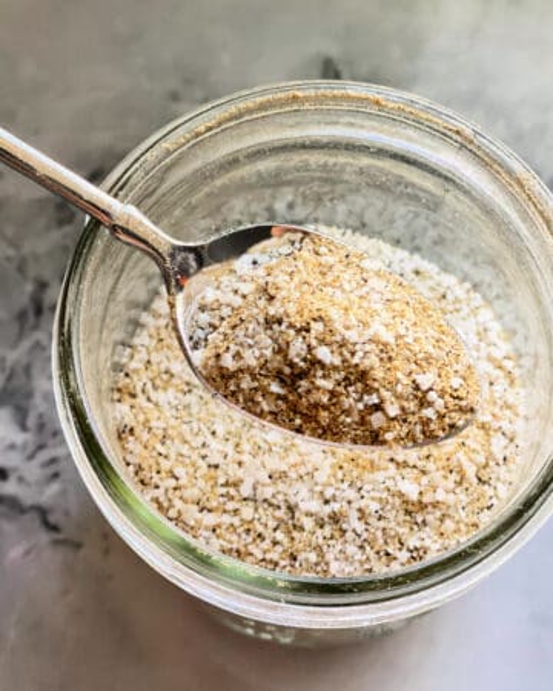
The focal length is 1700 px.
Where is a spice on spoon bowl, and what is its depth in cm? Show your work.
Pixel: (331, 344)
Edges: (195, 292), (475, 406)
Size in pixels = √((475 − 195)² + (406 − 292)²) = 302 px
Real size ≈ 4.8 cm
Depth = focal length × real size / size in pixels = 1700 × 4.8 / 302 = 27.0 cm
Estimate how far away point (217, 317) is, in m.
0.277
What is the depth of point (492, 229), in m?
0.298
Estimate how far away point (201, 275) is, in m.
0.281
